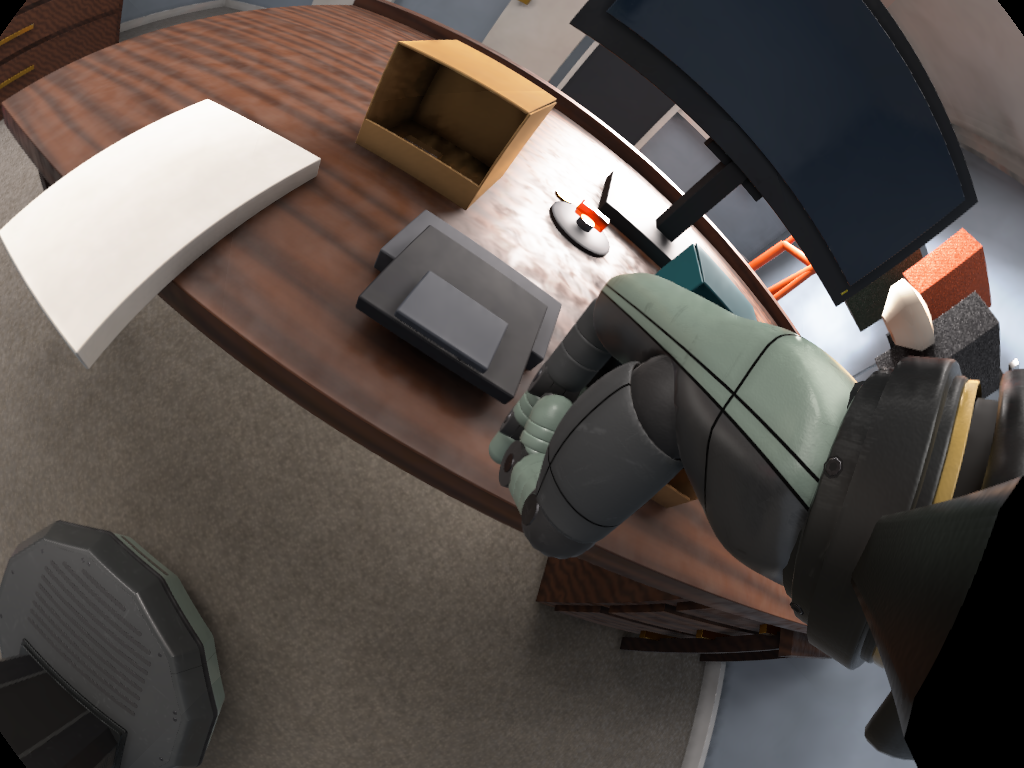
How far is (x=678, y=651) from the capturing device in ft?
2.915

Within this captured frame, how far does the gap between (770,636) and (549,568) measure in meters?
0.716

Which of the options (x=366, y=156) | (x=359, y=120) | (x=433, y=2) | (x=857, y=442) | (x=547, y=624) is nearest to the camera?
(x=857, y=442)

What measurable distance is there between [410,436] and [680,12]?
2.513ft

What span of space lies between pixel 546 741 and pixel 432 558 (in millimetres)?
739

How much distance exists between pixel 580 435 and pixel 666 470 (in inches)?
0.98

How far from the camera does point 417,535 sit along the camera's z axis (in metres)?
0.946

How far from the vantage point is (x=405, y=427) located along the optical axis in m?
0.269

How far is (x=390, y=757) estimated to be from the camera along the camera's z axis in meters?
0.582

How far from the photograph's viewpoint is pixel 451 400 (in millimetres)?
301

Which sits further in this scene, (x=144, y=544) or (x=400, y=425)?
(x=144, y=544)

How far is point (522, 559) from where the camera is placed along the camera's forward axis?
1.075 meters

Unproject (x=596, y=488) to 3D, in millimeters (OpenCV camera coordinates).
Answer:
(23, 28, 96)

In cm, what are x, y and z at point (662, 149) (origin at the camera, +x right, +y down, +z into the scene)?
(118.4, -184.6, 237.0)

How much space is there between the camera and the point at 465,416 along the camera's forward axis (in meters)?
0.301

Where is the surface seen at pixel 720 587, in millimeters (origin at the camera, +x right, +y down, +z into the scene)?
(268, 261, 378)

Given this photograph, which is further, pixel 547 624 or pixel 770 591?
pixel 547 624

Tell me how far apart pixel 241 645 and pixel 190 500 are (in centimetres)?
37.5

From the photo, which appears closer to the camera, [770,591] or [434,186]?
[434,186]

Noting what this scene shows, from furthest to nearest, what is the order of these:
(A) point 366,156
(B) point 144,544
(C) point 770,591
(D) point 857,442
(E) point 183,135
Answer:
(B) point 144,544, (C) point 770,591, (A) point 366,156, (E) point 183,135, (D) point 857,442

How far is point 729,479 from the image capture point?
0.207 feet

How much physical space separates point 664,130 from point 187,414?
3256mm

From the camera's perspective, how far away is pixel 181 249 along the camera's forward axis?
0.193 meters
